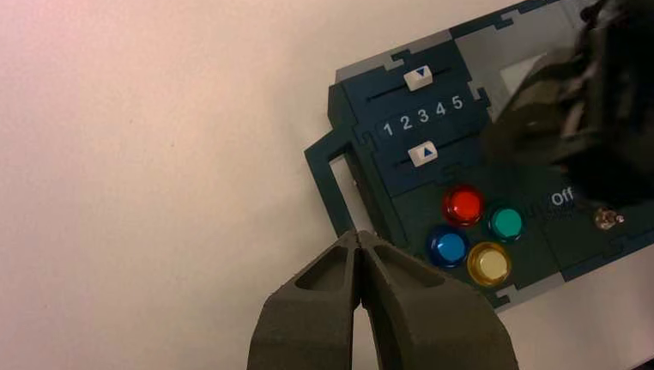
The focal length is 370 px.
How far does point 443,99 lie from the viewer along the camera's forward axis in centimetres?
29.3

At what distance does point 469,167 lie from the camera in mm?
288

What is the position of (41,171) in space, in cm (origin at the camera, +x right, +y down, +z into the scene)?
(-28.4, -1.4, 37.1)

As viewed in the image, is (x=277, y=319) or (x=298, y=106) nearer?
(x=277, y=319)

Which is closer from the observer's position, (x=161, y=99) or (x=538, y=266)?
(x=538, y=266)

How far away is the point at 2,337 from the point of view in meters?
0.35

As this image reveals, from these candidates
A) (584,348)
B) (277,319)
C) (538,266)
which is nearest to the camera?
(277,319)

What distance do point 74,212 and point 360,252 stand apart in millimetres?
358

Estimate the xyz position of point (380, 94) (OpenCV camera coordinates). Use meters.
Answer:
(0.043, -0.072, 0.293)

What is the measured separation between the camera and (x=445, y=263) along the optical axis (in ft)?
0.90

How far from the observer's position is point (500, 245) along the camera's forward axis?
28.1 cm

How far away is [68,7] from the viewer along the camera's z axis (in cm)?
39.1

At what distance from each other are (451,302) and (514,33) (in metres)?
0.30

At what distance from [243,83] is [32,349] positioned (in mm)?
325

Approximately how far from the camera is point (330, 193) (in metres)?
0.28

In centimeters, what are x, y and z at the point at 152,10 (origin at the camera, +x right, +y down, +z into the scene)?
(-18.4, -18.5, 39.1)

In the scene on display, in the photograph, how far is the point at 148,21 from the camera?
0.39 meters

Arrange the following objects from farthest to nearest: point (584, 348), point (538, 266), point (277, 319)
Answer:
1. point (584, 348)
2. point (538, 266)
3. point (277, 319)

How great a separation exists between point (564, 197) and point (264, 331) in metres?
0.29

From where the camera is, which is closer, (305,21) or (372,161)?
(372,161)

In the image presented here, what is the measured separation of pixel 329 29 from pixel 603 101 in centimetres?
29.1

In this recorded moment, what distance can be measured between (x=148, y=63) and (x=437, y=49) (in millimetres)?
287

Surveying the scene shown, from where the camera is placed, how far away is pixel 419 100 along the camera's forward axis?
0.962 ft
